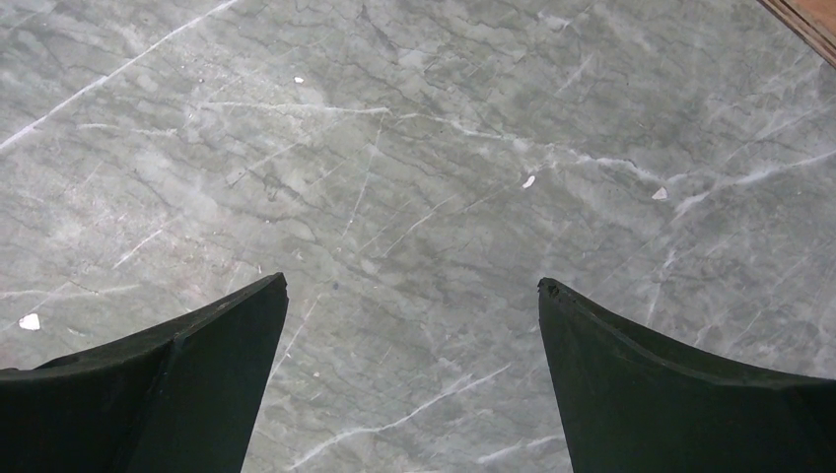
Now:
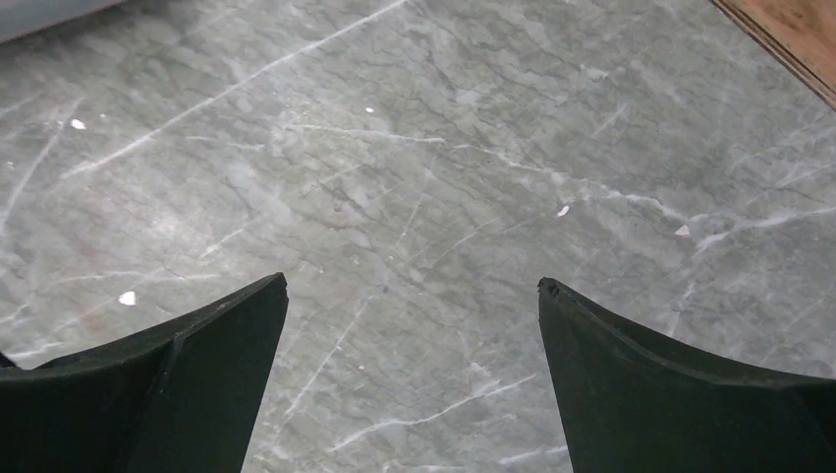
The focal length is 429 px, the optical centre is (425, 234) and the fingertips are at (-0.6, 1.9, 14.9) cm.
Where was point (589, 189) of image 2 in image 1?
[555, 155]
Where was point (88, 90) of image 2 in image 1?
out of view
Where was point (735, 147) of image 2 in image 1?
[712, 97]
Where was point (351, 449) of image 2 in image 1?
[313, 465]
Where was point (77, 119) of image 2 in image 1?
out of view
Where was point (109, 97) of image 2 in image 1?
out of view
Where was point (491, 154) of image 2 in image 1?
[444, 122]
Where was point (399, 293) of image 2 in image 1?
[352, 288]
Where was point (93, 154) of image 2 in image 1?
out of view
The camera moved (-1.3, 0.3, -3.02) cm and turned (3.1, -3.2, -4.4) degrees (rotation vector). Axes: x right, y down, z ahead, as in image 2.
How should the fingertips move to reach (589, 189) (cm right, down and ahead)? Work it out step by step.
In image 1: (555, 155)
Lens distortion: small
With the camera's turn undone = (555, 155) rotated by (-3.1, 3.2, 4.4) degrees = (585, 189)
Disparity in x = 585 - 589 = -4 px, too small to triangulate
Depth by eye ~ 25.5 cm
Right of the camera = (x - centre x) * depth / focal length = (589 - 425) * 25.5 / 429 = 9.7 cm
Down from the camera = (y - centre y) * depth / focal length = (189 - 234) * 25.5 / 429 = -2.7 cm
Offset = (right, down, depth) - fingertips = (9.7, -2.7, 25.5) - (-0.6, 1.9, 14.9) = (10.3, -4.6, 10.6) cm
Between the fingers? no
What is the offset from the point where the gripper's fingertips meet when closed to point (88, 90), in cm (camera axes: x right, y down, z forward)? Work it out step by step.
In image 1: out of view, so can't triangulate
Depth by eye ~ 24.9 cm
Right of the camera ~ -19.9 cm
Down from the camera ~ -8.5 cm
Offset = (right, down, depth) - fingertips = (-19.9, -8.5, 24.9) - (-0.6, 1.9, 14.9) = (-19.3, -10.4, 10.0) cm
Between the fingers? no
